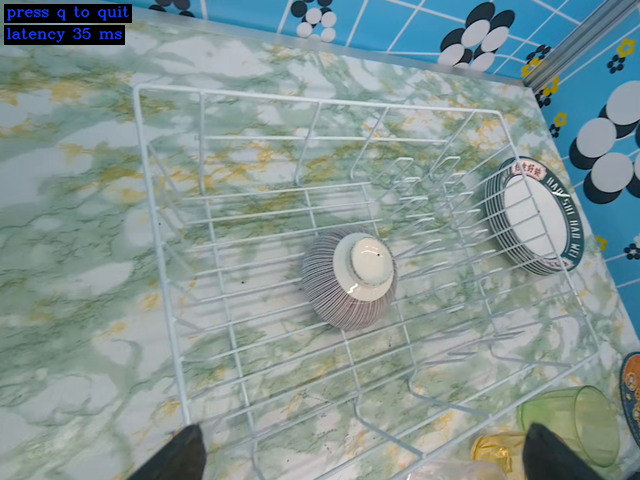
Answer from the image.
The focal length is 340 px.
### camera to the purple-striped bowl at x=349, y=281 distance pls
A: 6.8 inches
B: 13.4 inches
B

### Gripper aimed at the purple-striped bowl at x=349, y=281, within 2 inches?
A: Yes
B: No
B

